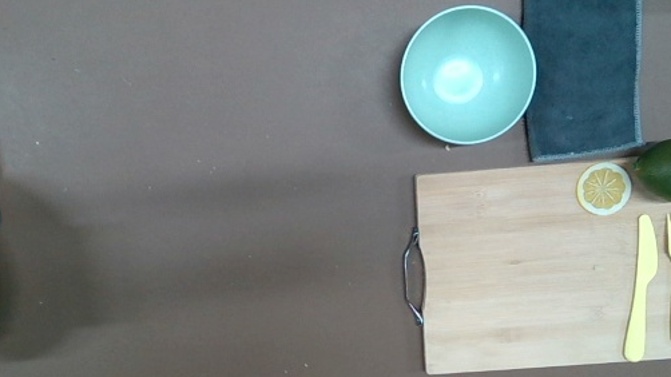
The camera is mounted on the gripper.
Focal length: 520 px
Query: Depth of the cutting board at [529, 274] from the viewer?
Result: about 0.586 meters
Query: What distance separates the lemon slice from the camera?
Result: about 0.565 meters
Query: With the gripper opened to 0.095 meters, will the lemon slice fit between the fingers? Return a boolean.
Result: true
